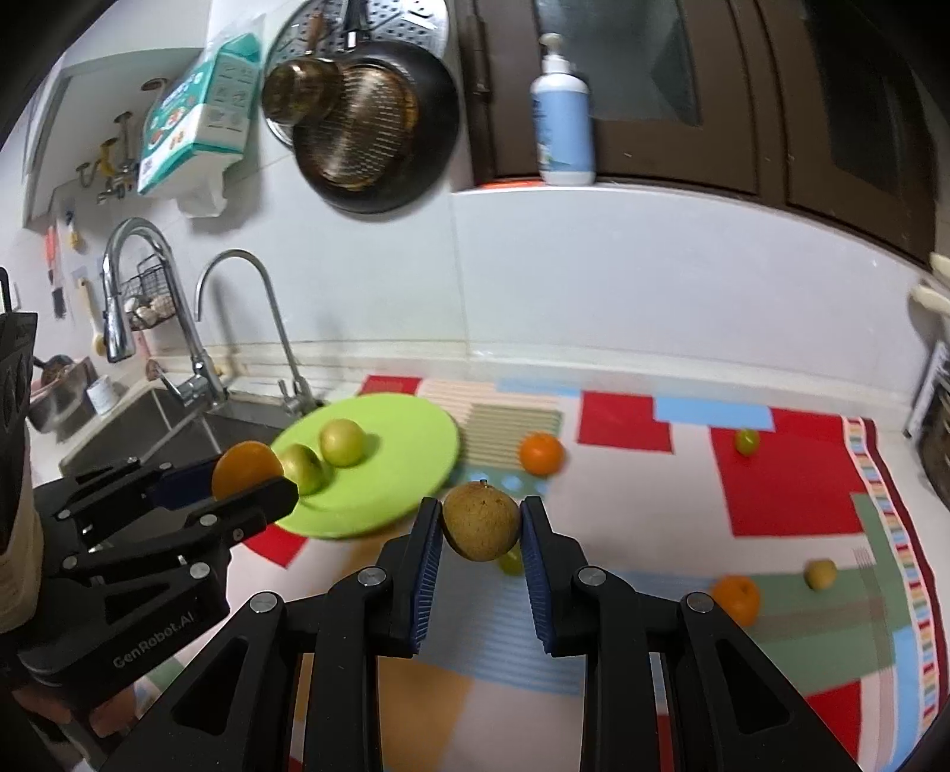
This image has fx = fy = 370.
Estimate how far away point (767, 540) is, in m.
0.226
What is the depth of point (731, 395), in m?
0.363
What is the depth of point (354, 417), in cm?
42.4
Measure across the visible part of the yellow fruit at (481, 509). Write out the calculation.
Real size ≈ 2.5 cm
Opposite edges: (481, 480), (481, 561)
Apparent size = 561 - 480 = 81 px
